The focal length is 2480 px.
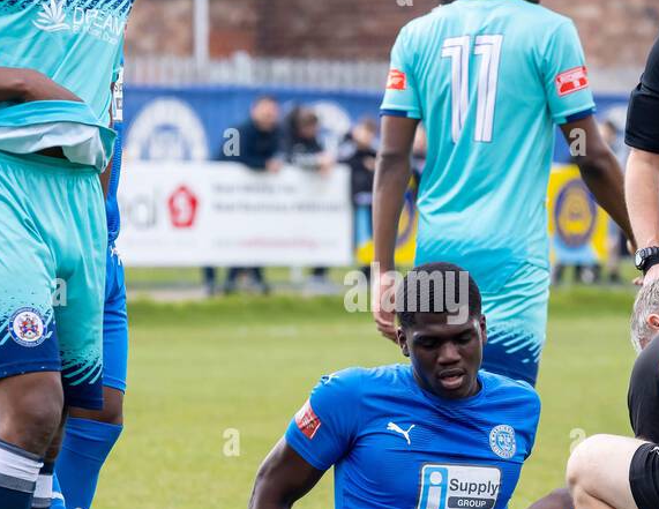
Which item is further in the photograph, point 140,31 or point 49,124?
point 140,31

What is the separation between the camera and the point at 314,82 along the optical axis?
36864mm

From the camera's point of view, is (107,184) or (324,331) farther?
(324,331)

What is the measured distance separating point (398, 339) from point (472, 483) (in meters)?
0.48

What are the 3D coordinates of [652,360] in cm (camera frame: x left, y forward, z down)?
(-86, 658, 28)

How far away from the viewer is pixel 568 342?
21.6 meters

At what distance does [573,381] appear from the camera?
685 inches

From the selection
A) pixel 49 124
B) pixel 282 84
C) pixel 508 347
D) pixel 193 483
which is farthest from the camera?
pixel 282 84

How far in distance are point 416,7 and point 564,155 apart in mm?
13721

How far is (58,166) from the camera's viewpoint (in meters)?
6.19

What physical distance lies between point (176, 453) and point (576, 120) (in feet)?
18.5

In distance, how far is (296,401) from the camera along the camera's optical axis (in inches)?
629

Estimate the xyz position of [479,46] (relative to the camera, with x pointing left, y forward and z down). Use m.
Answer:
(-0.47, 7.84, -0.65)

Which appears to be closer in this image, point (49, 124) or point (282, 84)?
point (49, 124)

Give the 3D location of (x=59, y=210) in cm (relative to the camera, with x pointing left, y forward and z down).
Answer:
(67, 618, -11)

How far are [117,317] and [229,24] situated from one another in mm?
35333

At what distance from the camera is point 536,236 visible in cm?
784

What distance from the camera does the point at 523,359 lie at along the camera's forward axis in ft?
25.4

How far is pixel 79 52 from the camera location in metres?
6.28

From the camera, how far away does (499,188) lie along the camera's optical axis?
25.6 feet

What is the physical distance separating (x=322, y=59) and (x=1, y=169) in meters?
36.4

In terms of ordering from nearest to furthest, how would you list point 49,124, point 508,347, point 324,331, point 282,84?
1. point 49,124
2. point 508,347
3. point 324,331
4. point 282,84

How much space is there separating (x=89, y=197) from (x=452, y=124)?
1908 mm
